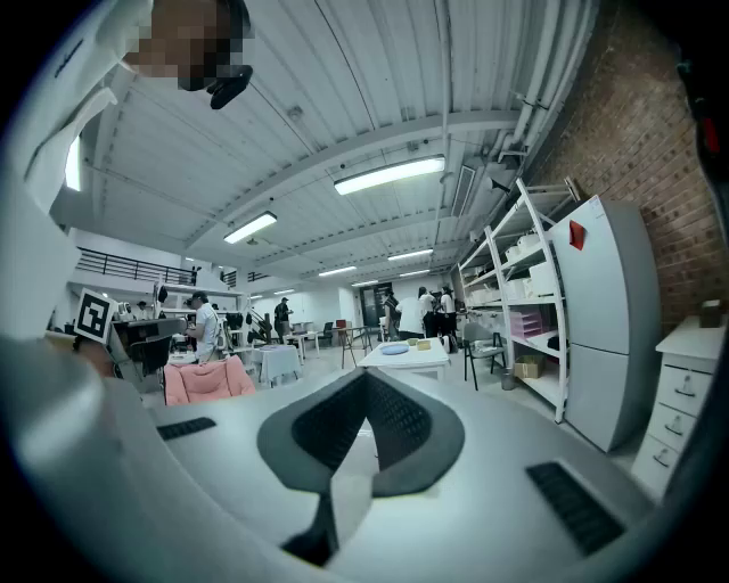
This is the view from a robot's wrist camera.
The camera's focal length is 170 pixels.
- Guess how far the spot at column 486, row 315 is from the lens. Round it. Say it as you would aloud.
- Two hundred twenty-six centimetres.
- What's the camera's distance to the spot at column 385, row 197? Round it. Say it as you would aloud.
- Two hundred sixty-three centimetres.
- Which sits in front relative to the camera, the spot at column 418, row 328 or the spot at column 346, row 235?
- The spot at column 418, row 328.
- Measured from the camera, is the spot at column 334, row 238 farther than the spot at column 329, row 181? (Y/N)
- Y.
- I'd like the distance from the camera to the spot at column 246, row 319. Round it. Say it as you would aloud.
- Three hundred forty-one centimetres.
